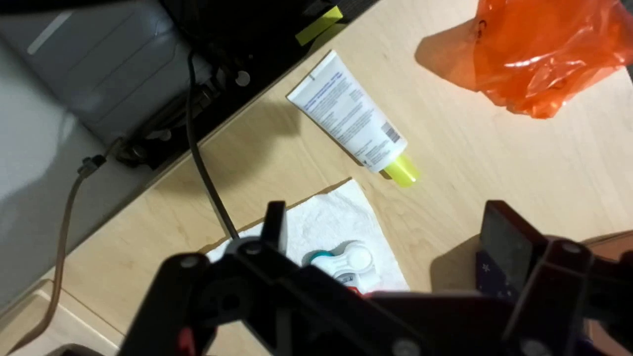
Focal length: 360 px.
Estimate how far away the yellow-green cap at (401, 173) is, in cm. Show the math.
Physical span ≈ 2.1 cm
Edge pixels: (394, 180), (412, 164)
Span in pixels = √((412 - 394)² + (180 - 164)²) = 24 px
Depth = focal length × physical span / span in pixels = 360 × 2.1 / 24 = 31.5 cm
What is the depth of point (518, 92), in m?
0.28
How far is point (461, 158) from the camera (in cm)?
32.7
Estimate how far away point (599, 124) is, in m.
0.31
